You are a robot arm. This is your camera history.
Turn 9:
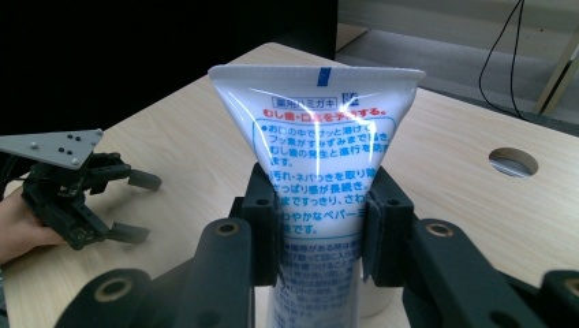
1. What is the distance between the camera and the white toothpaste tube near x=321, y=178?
Roughly 83 mm.
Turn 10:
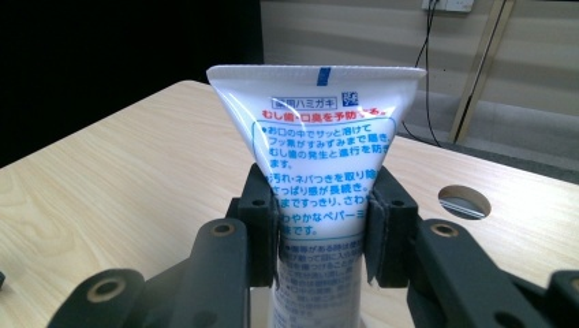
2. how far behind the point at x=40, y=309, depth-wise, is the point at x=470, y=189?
Roughly 69 mm.
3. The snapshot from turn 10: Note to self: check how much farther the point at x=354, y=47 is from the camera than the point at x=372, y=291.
Roughly 1148 mm.
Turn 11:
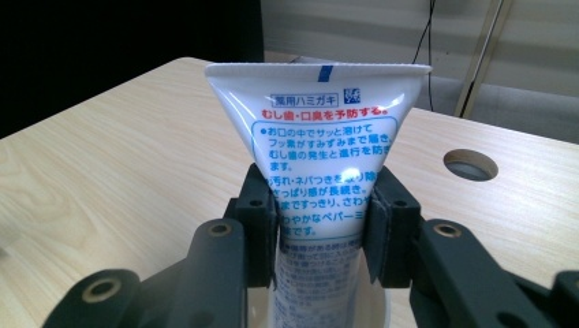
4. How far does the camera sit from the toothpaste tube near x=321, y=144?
Roughly 81 mm.
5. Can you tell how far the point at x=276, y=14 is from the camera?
Roughly 1531 mm.
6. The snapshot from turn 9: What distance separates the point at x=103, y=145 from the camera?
Roughly 517 mm.
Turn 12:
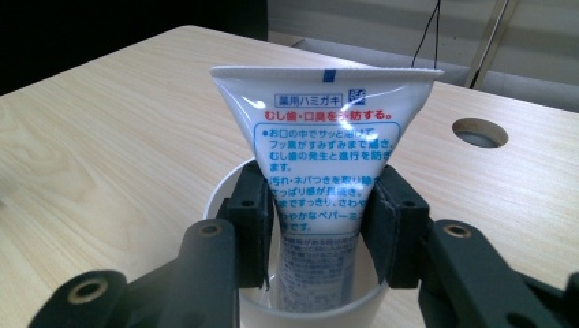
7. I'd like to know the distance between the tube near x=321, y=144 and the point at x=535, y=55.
Roughly 1423 mm.
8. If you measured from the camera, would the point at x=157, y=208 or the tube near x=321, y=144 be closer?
The tube near x=321, y=144.
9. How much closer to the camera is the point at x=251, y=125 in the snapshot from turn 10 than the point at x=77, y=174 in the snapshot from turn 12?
198 mm.
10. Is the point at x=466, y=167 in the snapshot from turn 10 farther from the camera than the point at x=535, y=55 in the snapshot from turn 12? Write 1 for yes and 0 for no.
0
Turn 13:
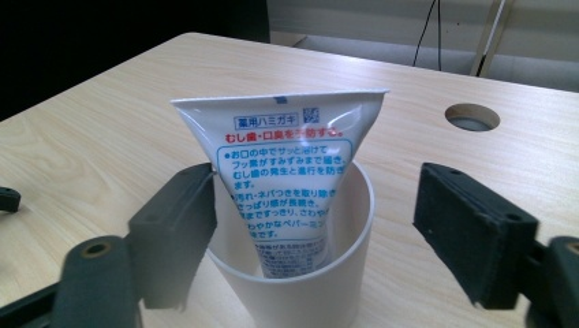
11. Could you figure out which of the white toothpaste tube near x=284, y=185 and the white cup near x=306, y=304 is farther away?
The white cup.
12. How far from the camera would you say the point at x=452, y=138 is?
Roughly 279 mm.
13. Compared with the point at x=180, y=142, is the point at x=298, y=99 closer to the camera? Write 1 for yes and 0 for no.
1
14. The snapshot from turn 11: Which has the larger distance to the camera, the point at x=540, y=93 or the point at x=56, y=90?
The point at x=540, y=93.
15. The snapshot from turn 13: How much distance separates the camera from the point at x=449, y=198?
Roughly 80 mm.
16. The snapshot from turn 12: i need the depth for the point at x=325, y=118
Roughly 80 mm.
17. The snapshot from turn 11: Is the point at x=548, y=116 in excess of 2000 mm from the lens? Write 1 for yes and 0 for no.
0
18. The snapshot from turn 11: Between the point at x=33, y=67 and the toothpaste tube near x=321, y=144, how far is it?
Roughly 1015 mm.
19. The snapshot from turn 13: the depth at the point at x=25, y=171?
Roughly 332 mm.
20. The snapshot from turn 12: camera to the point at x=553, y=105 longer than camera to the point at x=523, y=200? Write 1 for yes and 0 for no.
1
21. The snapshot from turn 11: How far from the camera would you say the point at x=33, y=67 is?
Roughly 784 mm.
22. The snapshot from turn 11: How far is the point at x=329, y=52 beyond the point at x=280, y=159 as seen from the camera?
Roughly 1425 mm.
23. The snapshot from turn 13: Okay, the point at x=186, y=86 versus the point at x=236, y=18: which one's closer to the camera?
The point at x=186, y=86.
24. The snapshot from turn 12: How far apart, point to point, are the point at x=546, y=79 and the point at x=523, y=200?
Roughly 1255 mm.
